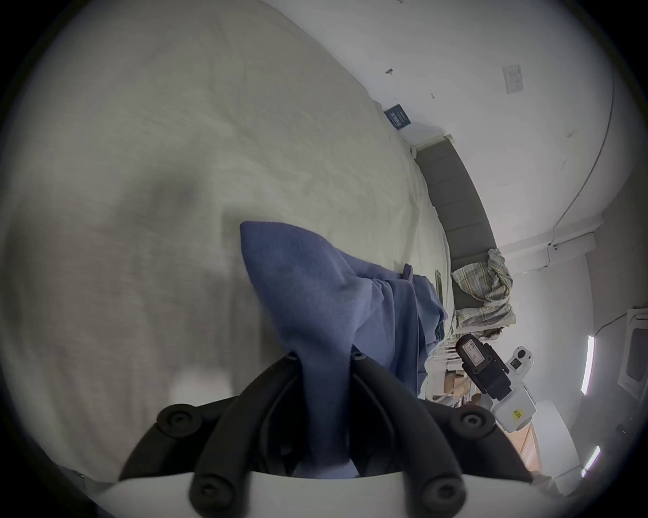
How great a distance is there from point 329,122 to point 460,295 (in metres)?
0.905

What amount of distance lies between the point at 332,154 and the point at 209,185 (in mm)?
181

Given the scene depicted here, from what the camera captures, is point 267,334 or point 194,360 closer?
point 194,360

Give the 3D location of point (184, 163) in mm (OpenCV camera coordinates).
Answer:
(-88, -61, 90)

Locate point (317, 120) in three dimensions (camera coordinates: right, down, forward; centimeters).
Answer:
(-0.9, -19.4, 22.5)

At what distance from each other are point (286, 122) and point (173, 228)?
0.166 metres

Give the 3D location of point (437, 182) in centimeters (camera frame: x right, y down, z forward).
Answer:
(67.5, -45.7, 96.3)

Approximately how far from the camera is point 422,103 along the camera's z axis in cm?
80.6

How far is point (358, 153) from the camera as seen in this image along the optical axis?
0.305 m

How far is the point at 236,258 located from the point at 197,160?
72mm

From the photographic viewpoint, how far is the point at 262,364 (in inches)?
4.32

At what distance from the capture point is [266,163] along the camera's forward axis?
0.473 ft

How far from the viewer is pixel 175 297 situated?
0.080 meters

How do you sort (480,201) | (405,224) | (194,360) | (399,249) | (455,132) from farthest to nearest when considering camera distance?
(455,132)
(480,201)
(405,224)
(399,249)
(194,360)

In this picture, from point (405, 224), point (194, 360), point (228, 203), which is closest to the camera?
point (194, 360)

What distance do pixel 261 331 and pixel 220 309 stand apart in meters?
0.032

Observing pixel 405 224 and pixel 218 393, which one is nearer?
pixel 218 393

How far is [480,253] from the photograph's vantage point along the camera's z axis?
0.735 m

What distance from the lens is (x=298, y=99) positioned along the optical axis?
0.201 metres

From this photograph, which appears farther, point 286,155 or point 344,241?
point 344,241

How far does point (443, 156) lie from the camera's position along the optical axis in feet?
3.142

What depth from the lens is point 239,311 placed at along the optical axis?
10.7cm

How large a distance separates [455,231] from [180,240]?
42.94 inches
